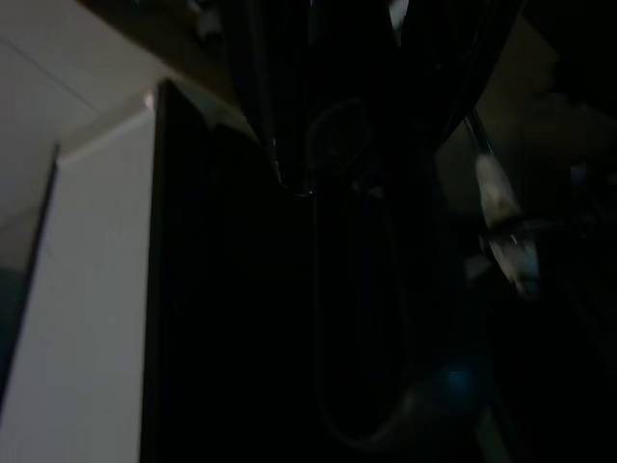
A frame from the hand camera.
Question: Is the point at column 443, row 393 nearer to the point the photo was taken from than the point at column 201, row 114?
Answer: Yes.

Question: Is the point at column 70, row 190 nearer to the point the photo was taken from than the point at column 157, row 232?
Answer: No.

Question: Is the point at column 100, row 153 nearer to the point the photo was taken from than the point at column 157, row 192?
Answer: No.

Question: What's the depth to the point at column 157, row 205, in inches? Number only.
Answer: 29.2

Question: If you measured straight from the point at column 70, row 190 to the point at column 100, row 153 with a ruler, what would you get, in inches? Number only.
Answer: 4.3

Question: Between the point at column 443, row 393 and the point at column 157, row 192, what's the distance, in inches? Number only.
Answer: 30.6

